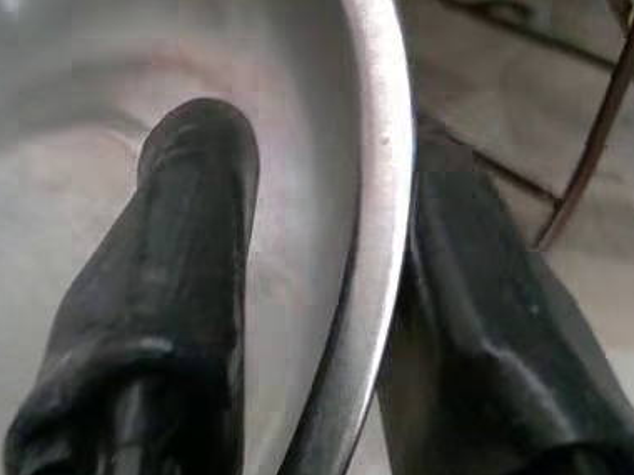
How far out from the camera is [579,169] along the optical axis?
83.6cm

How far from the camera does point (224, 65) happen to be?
0.138m

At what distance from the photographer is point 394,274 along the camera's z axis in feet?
0.215

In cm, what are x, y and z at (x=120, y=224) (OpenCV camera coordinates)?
(-2.2, -0.1, 7.2)

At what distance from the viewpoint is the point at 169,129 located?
9.5 centimetres

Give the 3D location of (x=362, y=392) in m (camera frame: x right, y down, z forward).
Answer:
(0.004, 0.015, 0.064)

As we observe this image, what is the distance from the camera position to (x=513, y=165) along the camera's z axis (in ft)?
3.602

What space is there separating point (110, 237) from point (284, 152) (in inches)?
2.02

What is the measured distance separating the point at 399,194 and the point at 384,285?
1.0 centimetres

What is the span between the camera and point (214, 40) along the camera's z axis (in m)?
0.141

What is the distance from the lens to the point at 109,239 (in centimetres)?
7.1

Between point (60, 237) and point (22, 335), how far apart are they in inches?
0.94

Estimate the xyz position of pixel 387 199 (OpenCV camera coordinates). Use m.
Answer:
(0.007, -0.004, 0.069)

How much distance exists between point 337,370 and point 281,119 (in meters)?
0.066

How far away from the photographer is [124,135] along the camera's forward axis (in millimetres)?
157

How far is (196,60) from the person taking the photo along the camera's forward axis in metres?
0.145
